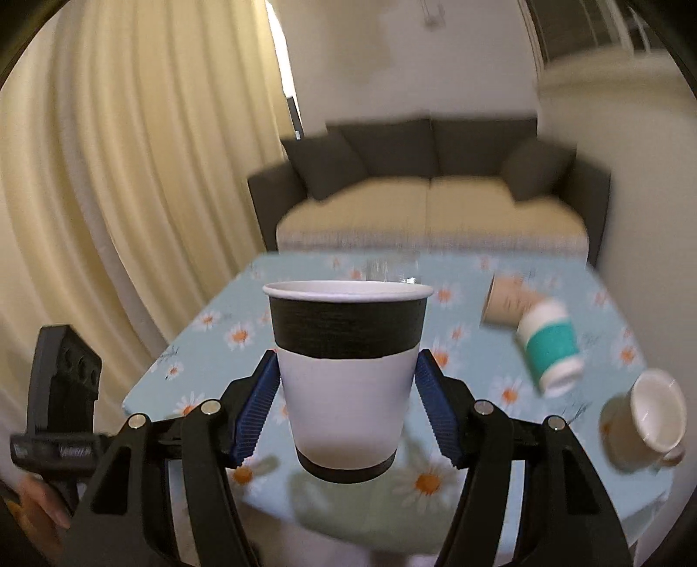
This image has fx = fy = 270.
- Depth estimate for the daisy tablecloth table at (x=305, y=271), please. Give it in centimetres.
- 56.4 centimetres
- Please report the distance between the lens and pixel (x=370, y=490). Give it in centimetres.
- 19.5 centimetres
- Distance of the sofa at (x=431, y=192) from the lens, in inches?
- 39.1 inches
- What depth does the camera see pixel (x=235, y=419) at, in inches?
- 2.8 inches
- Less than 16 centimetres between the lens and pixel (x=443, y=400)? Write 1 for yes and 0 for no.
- 1
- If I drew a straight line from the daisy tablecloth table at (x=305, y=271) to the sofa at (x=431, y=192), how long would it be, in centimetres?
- 70.3 centimetres
